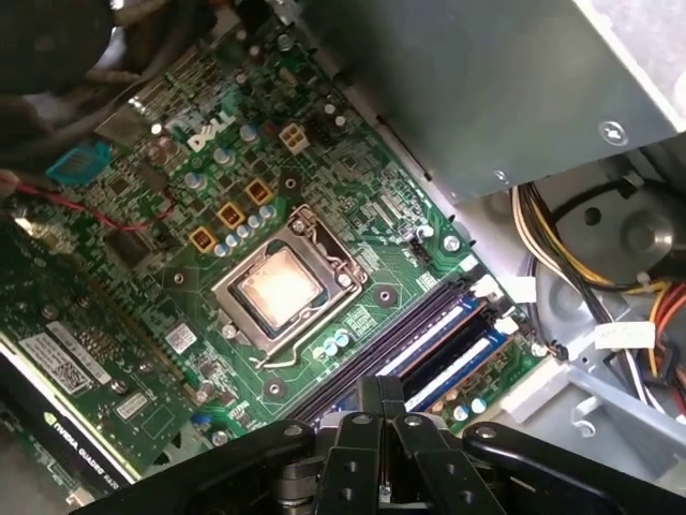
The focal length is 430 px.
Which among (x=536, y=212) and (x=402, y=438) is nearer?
(x=402, y=438)

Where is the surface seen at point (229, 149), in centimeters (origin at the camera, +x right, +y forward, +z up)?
(-5.6, 21.0, 5.6)

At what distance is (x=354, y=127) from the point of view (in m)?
0.215

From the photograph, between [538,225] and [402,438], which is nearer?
[402,438]

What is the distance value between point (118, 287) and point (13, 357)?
73mm

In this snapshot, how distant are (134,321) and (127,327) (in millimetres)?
12

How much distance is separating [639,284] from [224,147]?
215 mm

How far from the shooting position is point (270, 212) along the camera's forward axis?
0.211 meters

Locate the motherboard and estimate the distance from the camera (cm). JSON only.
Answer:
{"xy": [139, 267], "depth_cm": 21.5}

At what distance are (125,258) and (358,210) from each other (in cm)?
12.0

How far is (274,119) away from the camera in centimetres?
21.4

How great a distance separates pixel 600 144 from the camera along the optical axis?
9.5 centimetres

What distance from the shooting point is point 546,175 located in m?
0.124

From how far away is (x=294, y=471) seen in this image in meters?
0.102

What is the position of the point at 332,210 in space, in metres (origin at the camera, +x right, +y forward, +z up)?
(-0.006, 0.216, 0.026)

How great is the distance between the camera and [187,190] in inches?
8.40

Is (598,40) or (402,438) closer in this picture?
(598,40)

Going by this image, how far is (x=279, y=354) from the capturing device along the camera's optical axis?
0.715 feet
